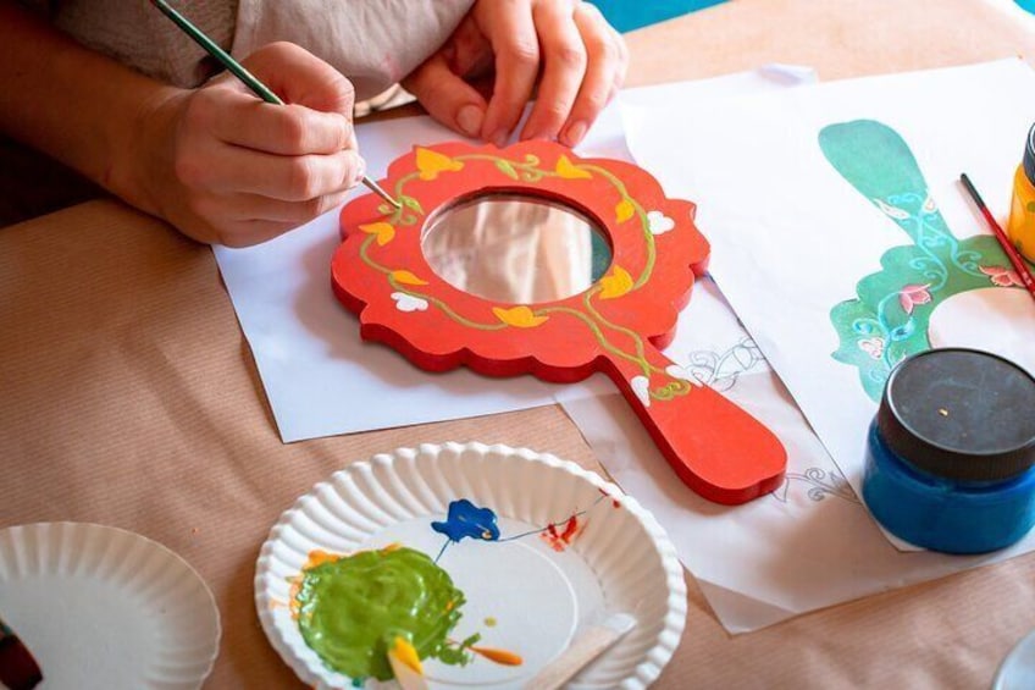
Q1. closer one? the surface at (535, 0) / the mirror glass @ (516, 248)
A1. The mirror glass @ (516, 248) is closer.

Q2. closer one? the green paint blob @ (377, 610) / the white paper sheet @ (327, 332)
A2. The green paint blob is closer.

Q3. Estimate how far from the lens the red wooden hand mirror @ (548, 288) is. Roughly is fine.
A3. 861 mm or so.

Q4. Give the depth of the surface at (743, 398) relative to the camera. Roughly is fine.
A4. Approximately 826 mm.

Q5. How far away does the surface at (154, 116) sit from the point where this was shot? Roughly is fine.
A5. It's roughly 916 mm from the lens.

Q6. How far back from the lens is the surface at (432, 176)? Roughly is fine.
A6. Around 925 mm.

